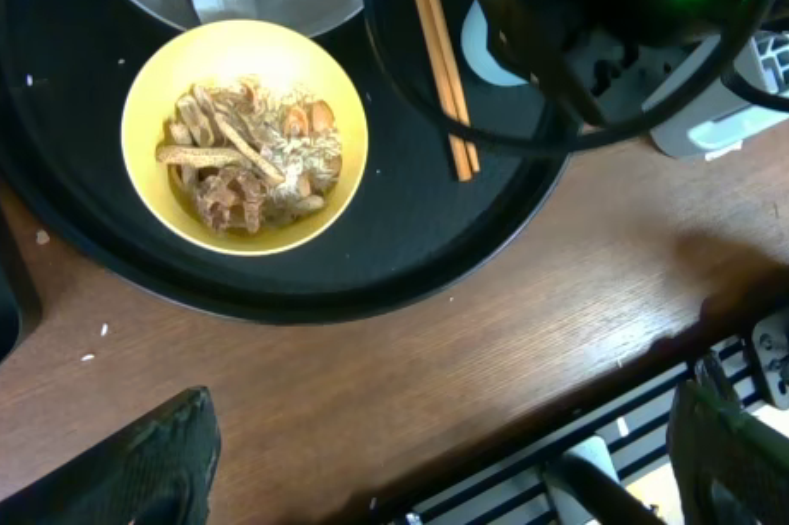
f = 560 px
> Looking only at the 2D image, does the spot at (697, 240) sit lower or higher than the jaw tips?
Higher.
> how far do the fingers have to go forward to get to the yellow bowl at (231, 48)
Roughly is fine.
24 centimeters.
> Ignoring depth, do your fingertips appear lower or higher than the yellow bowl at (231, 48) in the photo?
Lower.
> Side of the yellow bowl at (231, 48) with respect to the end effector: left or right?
Left.
